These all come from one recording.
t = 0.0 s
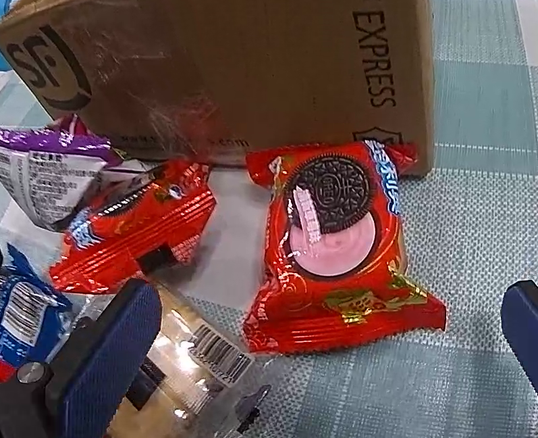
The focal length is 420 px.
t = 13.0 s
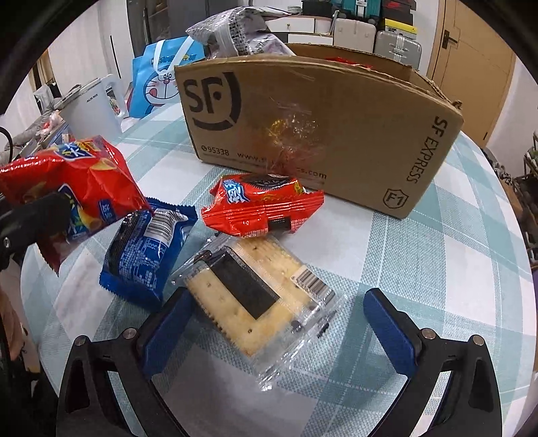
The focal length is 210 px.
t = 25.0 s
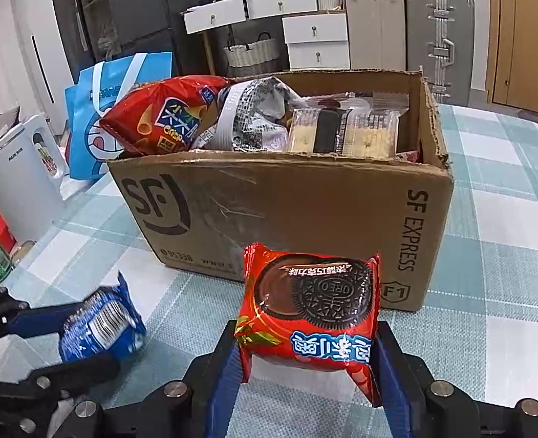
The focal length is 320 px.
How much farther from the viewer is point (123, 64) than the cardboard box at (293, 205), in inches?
16.5
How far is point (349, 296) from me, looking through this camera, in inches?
4.0
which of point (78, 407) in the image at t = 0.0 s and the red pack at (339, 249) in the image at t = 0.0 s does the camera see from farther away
red pack at (339, 249) in the image at t = 0.0 s
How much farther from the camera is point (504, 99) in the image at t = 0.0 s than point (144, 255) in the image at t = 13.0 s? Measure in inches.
2.8
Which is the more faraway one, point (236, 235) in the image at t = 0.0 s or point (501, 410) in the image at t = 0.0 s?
point (236, 235) in the image at t = 0.0 s
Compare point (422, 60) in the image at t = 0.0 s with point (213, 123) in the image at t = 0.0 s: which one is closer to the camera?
point (422, 60) in the image at t = 0.0 s
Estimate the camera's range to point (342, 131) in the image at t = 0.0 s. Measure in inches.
6.2
